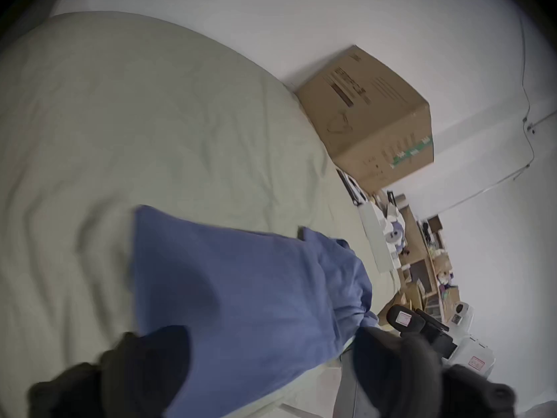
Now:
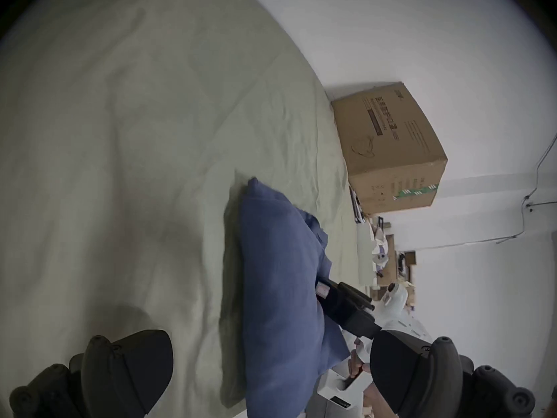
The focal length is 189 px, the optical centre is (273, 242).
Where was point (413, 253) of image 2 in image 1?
[436, 217]
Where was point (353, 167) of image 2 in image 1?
[335, 148]
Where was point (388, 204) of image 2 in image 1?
[389, 175]
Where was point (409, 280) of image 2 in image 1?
[440, 246]
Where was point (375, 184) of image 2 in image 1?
[364, 158]
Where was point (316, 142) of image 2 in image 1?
[267, 137]
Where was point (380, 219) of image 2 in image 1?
[389, 193]
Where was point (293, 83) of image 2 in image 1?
[224, 88]
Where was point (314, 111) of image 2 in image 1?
[263, 106]
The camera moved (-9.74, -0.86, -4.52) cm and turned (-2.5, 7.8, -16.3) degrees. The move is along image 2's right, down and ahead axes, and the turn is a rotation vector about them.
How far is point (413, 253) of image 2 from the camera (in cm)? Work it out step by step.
In image 1: (436, 217)
Lens distortion: too large to triangulate
Estimated depth ≈ 237.8 cm
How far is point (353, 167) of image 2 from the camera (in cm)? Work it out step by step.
In image 1: (335, 148)
Lens distortion: too large to triangulate
Estimated depth ≈ 78.4 cm
